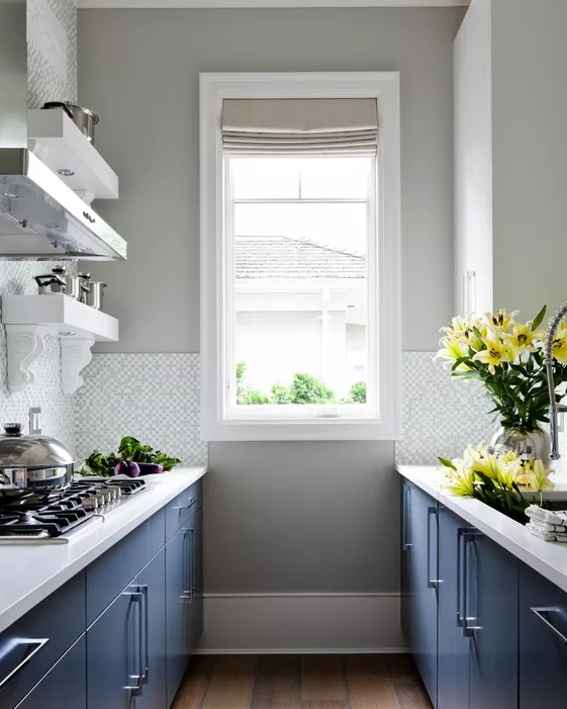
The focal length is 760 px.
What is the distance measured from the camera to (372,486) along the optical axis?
336 centimetres

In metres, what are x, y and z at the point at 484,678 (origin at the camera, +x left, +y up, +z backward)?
(-0.49, -0.78, -1.79)

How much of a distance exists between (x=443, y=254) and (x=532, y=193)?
71cm

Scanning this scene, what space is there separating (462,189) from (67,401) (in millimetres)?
1919

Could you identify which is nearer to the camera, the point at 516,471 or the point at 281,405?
the point at 516,471

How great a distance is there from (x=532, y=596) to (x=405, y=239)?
87.0 inches

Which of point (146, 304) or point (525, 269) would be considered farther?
point (146, 304)

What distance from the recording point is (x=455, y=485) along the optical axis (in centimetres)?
223

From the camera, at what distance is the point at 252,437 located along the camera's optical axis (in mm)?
3358

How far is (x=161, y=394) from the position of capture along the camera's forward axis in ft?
11.2

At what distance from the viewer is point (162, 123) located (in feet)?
11.3

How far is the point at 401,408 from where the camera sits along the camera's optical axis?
3366mm

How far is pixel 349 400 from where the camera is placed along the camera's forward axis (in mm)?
3472

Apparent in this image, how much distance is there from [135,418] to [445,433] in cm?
139

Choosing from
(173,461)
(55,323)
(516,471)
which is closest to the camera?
(516,471)

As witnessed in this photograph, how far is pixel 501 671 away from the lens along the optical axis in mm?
1637

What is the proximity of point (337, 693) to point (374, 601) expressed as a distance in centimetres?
55

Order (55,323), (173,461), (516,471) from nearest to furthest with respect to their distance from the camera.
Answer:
(516,471) < (55,323) < (173,461)

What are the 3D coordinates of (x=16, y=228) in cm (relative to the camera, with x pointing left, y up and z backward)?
(70, 33, -203)

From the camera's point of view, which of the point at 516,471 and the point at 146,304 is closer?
the point at 516,471

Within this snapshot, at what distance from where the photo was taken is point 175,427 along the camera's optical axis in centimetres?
340

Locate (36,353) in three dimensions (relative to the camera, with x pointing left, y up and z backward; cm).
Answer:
(85, 0, -262)

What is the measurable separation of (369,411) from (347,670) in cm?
112
